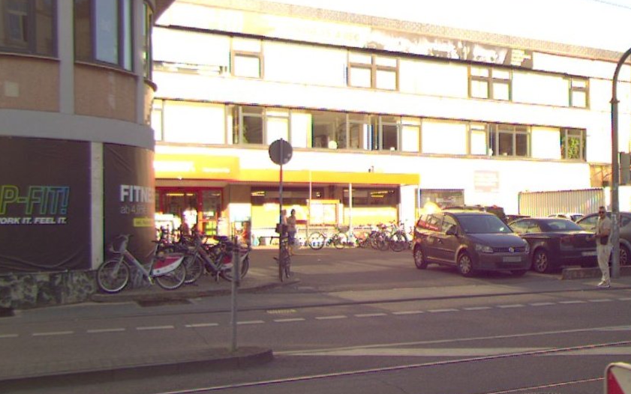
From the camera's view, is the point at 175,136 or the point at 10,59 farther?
the point at 175,136

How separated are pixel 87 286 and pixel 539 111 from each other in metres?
31.8

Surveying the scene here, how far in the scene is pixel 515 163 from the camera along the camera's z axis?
40.0m

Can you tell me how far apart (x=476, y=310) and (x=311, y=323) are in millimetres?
2710

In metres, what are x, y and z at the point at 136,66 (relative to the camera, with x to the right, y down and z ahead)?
(-3.61, -2.60, 16.04)

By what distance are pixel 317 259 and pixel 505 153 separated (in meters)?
21.9

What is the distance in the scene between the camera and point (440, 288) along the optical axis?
1480 cm

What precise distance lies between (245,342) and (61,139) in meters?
7.82

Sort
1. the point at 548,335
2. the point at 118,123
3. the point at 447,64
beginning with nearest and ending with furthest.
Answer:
the point at 548,335
the point at 118,123
the point at 447,64

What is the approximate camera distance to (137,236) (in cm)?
1601

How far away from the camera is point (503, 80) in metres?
40.3

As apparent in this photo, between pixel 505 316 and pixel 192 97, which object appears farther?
pixel 192 97

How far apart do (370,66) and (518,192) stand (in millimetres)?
10738

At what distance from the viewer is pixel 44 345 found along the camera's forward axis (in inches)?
359

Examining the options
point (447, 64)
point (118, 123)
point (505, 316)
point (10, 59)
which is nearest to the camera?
point (505, 316)

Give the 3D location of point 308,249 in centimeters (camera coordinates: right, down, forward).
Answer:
(-17, 172, 2546)

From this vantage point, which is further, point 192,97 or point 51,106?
point 192,97

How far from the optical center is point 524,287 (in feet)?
47.9

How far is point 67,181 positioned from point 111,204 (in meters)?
1.04

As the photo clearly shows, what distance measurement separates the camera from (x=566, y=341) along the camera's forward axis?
8290 millimetres

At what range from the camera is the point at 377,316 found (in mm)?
11079

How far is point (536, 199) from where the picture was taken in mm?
38293

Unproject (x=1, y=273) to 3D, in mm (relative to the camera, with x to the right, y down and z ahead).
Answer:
(-5403, 1302, 13751)
